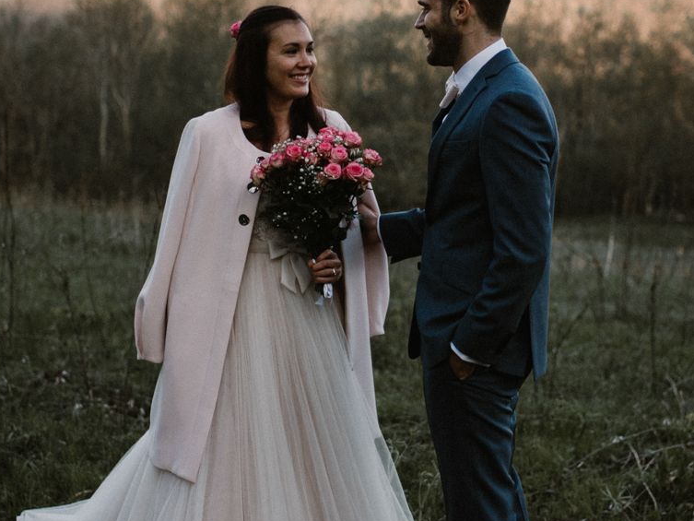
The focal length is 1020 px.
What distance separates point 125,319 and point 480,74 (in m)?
6.12

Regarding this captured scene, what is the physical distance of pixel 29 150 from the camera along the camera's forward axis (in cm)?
4507

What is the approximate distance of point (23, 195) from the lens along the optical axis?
1795 centimetres

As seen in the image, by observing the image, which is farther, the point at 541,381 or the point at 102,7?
the point at 102,7

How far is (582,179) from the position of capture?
179ft

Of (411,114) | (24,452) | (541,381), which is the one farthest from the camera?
(411,114)

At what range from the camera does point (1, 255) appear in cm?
1158

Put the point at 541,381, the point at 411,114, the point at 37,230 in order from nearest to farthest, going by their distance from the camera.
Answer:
the point at 541,381 → the point at 37,230 → the point at 411,114

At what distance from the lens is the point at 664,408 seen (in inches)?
294

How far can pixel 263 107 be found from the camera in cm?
411

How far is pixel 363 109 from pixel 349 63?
187 inches

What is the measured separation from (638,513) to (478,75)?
3.24m

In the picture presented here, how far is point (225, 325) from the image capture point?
13.2 ft

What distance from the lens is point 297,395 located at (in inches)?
162

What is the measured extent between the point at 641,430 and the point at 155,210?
7.70 metres

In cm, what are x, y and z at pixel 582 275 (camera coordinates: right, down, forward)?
(325, 17, 1416)

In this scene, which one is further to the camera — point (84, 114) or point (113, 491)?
point (84, 114)

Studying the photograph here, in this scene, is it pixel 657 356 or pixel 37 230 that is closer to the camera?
pixel 657 356

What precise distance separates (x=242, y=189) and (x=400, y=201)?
1650 inches

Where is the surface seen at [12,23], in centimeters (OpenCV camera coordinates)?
(-2061, -1462, 6141)

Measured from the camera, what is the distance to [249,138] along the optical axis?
4109mm

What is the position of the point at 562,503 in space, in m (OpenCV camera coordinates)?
(1.22, 1.34, 5.94)

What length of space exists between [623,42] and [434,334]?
64.9 m
